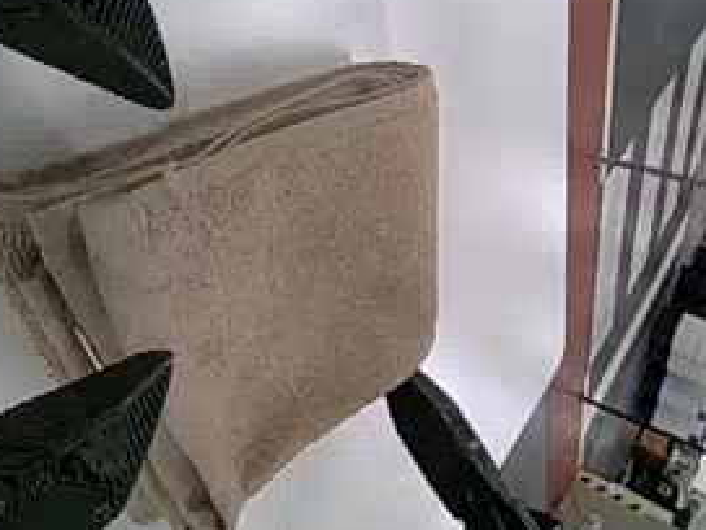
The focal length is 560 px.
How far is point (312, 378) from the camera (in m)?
0.271
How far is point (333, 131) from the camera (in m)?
0.244
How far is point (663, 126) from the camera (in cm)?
440.5
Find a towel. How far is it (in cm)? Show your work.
Location: (299, 229)
Edges: (57, 377), (434, 251)
Apparent size = √((434 - 57)² + (377 - 251)²) = 397 px
Actual size ≈ 18.5 cm
Distance = focal length · actual size / apparent size = 560 · 18.5 / 397 = 26.1 cm
